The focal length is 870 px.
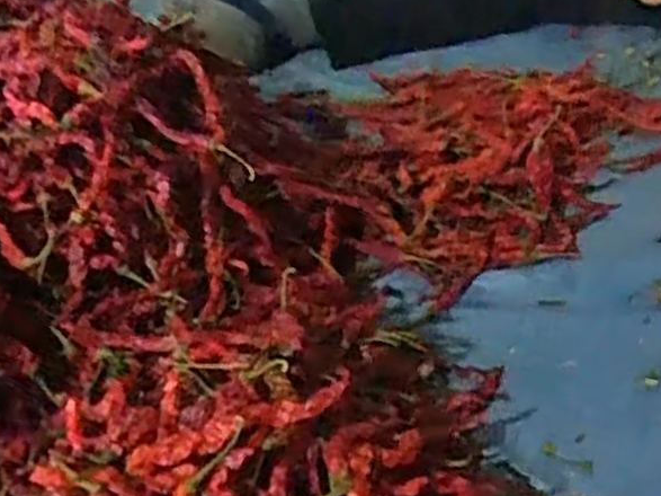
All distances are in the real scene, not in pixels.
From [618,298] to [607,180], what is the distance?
0.598 feet

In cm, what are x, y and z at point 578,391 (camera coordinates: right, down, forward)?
(19.3, 11.2, 67.3)

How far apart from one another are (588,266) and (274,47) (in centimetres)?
65.0

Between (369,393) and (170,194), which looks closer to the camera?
(369,393)

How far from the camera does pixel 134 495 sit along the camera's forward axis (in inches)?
18.79

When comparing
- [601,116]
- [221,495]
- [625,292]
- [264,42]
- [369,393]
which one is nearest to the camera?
[221,495]

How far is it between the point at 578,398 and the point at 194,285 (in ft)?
1.013

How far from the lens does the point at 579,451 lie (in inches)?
24.99

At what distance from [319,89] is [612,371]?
620mm

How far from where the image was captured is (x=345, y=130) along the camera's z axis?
1.036 m

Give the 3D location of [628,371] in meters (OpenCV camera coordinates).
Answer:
(0.235, 0.097, 0.675)

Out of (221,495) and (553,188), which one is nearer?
(221,495)

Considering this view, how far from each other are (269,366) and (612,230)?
0.425 m

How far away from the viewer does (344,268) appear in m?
0.804

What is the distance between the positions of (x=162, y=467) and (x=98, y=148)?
0.884 feet

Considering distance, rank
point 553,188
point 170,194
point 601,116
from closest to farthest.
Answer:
point 170,194 < point 553,188 < point 601,116

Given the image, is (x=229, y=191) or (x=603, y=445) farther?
(x=229, y=191)

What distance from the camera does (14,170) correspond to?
0.672m

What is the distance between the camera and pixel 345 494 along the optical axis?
0.498 metres

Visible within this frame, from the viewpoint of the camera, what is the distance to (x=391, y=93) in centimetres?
110.8

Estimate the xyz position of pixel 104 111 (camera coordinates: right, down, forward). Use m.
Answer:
(-0.170, -0.104, 0.662)

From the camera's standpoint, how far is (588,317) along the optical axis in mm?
733

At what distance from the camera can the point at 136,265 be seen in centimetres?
67.3
